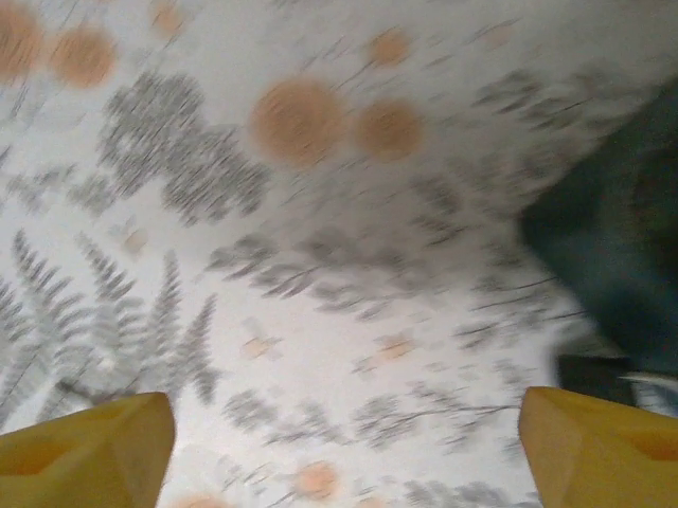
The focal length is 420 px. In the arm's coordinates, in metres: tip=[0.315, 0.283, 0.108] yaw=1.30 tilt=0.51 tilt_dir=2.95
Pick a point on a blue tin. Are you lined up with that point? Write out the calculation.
Blue tin: at (614, 266)
Spot straight below the gripper: (354, 347)
Offset right in the picture ≈ 0.081 m
Offset up in the picture ≈ 0.033 m
Picture right, in the arm's axes = (cos(yaw), sin(yaw)) = (cos(1.30), sin(1.30)) = (0.267, 0.964)
Picture up, in the arm's axes = (-sin(yaw), cos(yaw)) = (-0.964, 0.267)
Move = offset right · picture right + offset up · picture up = 0.081 · (0.267, 0.964) + 0.033 · (-0.964, 0.267) = (-0.010, 0.087) m
Target = tip + move = (0.315, 0.283) + (-0.010, 0.087) = (0.305, 0.370) m
Distance to move = √((-0.010)² + 0.087²) = 0.088 m
Lined up (within 0.02 m)? 0.088 ≥ 0.02, so no
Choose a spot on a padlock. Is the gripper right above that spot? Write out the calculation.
Padlock: at (593, 373)
Spot straight below the gripper: (354, 347)
Offset right in the picture ≈ 0.095 m
Offset up in the picture ≈ -0.008 m
Picture right, in the arm's axes = (cos(yaw), sin(yaw)) = (cos(1.30), sin(1.30)) = (0.267, 0.964)
Picture up, in the arm's axes = (-sin(yaw), cos(yaw)) = (-0.964, 0.267)
Move = offset right · picture right + offset up · picture up = 0.095 · (0.267, 0.964) + (-0.008) · (-0.964, 0.267) = (0.033, 0.089) m
Target = tip + move = (0.315, 0.283) + (0.033, 0.089) = (0.348, 0.372) m
Distance to move = √(0.033² + 0.089²) = 0.095 m
Lined up (within 0.02 m)? 0.095 ≥ 0.02, so no
